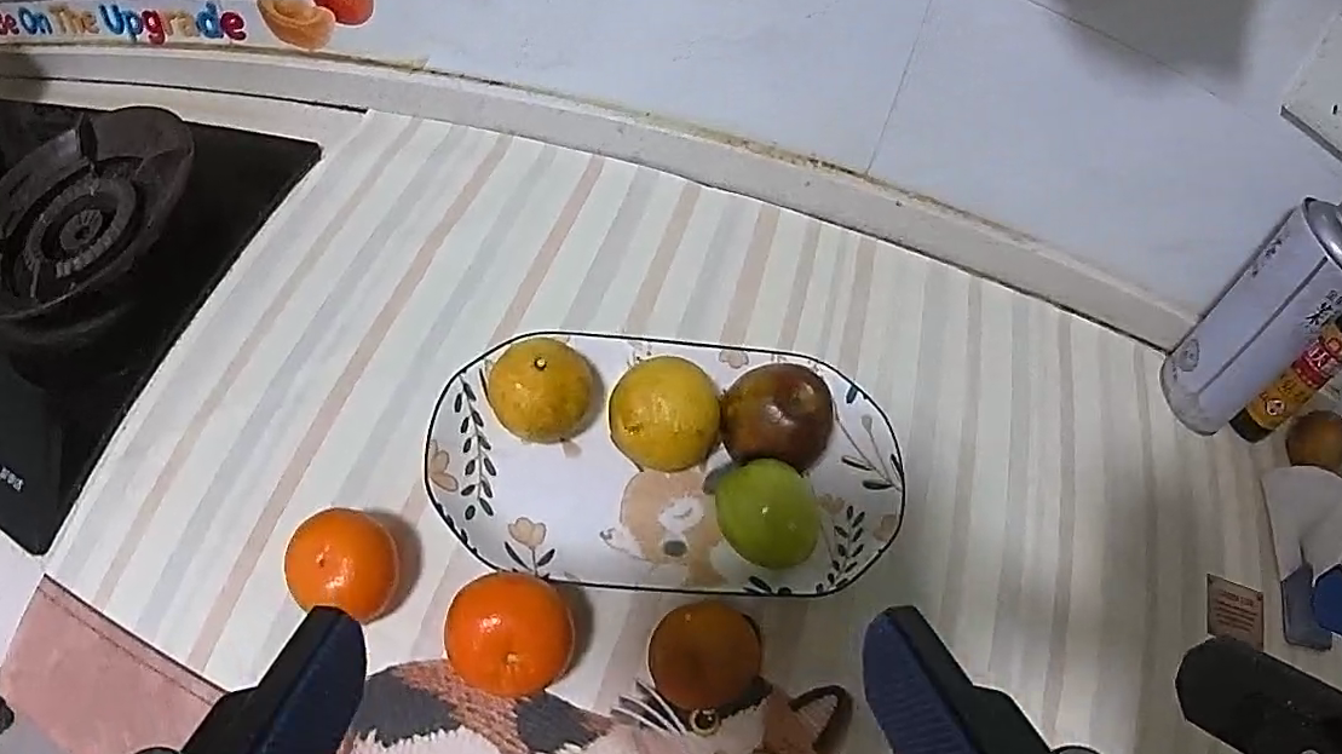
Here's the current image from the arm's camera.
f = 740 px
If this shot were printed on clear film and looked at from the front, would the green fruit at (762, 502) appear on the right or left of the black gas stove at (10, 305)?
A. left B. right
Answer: B
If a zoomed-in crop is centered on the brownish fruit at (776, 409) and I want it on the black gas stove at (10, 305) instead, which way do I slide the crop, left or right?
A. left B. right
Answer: A
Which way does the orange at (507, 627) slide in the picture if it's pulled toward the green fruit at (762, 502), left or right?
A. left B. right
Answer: B
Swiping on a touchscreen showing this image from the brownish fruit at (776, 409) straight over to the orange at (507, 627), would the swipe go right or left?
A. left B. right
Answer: A
